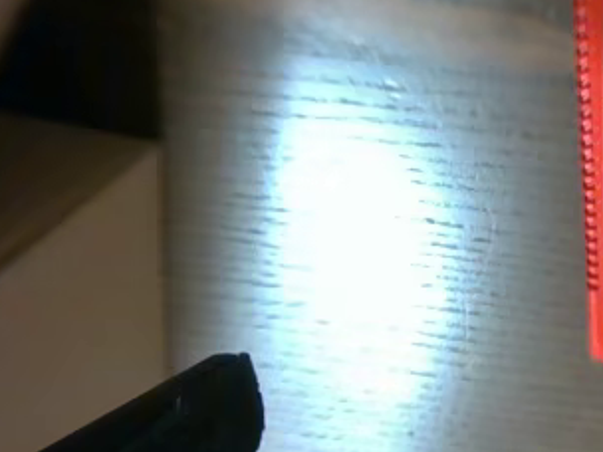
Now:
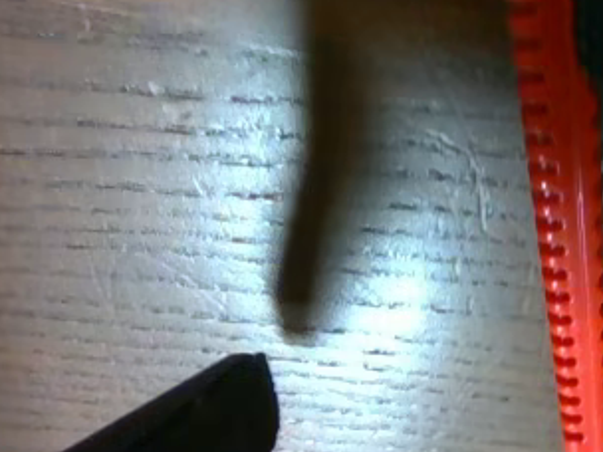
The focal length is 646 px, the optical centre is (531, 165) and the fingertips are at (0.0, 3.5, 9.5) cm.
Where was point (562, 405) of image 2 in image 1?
[588, 266]
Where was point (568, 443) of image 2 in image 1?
[589, 291]
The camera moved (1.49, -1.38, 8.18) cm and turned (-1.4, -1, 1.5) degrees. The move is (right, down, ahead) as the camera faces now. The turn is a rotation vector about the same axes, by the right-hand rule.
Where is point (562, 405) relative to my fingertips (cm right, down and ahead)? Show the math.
Same point in image 1: (588, 266)
Lens distortion: small
With the camera's turn undone = (588, 266) rotated by (1.4, 1, -1.5) degrees = (602, 248)
Shift in y = 248 - 405 = -157 px
Pixels from centre = 248 - 165 = 83 px
Depth = (focal length * move down - pixels from centre * move ahead) / shift = (646 * (-1.38) - 83 * 8.18) / (-157) = (-891.48 - 678.94) / (-157) = -1570.42 / (-157) = 10.0 cm
Right of the camera = (x - centre x) * depth / focal length = (562 - 531) * 10.0 / 646 = 0.5 cm
Down from the camera = (y - centre y) * depth / focal length = (405 - 165) * 10.0 / 646 = 3.7 cm
From the fingertips = (right, down, depth) - fingertips = (0.5, 3.7, 10.0) - (0.0, 3.5, 9.5) = (0.5, 0.2, 0.5) cm
Between the fingers? yes
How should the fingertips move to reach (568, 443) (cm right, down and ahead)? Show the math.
Same point in image 1: (589, 291)
Lens distortion: small
With the camera's turn undone = (589, 291) rotated by (1.4, 1, -1.5) degrees = (603, 273)
Shift in y = 273 - 443 = -170 px
Pixels from centre = 273 - 165 = 108 px
Depth = (focal length * move down - pixels from centre * move ahead) / shift = (646 * (-1.38) - 108 * 8.18) / (-170) = (-891.48 - 883.44) / (-170) = -1774.92 / (-170) = 10.4 cm
Right of the camera = (x - centre x) * depth / focal length = (568 - 531) * 10.4 / 646 = 0.6 cm
Down from the camera = (y - centre y) * depth / focal length = (443 - 165) * 10.4 / 646 = 4.5 cm
From the fingertips = (right, down, depth) - fingertips = (0.6, 4.5, 10.4) - (0.0, 3.5, 9.5) = (0.6, 1.0, 0.9) cm
Between the fingers? maybe
